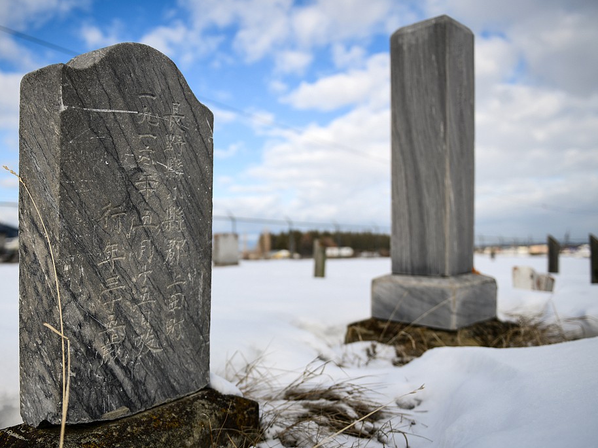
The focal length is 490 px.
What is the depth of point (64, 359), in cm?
104.7
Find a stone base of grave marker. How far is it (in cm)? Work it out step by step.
Location: (434, 299)
Endpoints: (371, 297), (496, 301)
Size in pixels = √((496 - 371)² + (301 - 297)²) = 125 px
Physical size ≈ 50.0 cm
Distance from the camera = focal length × physical size / size in pixels = 490 × 50.0 / 125 = 196.0 cm
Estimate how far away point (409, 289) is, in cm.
200.2
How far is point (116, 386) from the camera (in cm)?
111.4
